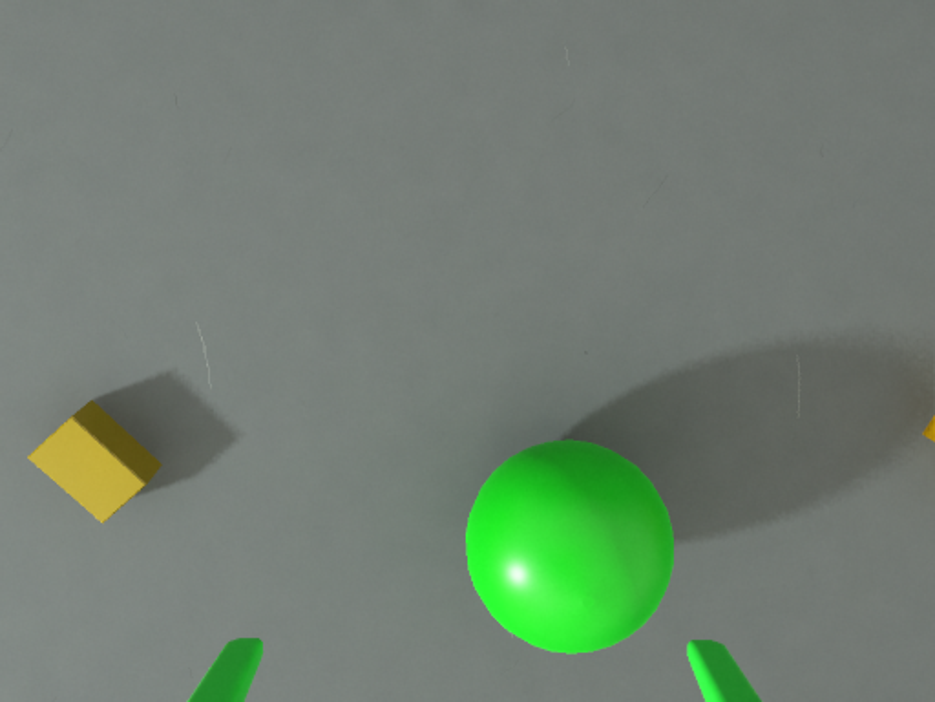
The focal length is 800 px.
(1) How far left or right of the fingertips is the ball? In centimeters, please.
Solution: 2.7 cm to the right, roughly.
(2) How far must I push the gripper forward so the fingertips line up with the block near <95, 461>? In centimeters, please.
Solution: Estimated 11.1 cm.
(3) lateral delta fingertips to the point at <822, 659>
In centimeters, please.
Solution: Around 13.8 cm to the right.
(4) In this image, how far are the gripper's fingertips from the point at <747, 571>? In centimeters, please.
Solution: My estimate: 18.8 cm.
(5) How far do I shift left or right to line up with the block near <95, 461>? In centimeters, please.
Solution: Just about 12.4 cm to the left.
(6) The ball is how far from the camera? In centimeters, please.
Solution: Maybe 22.8 cm.
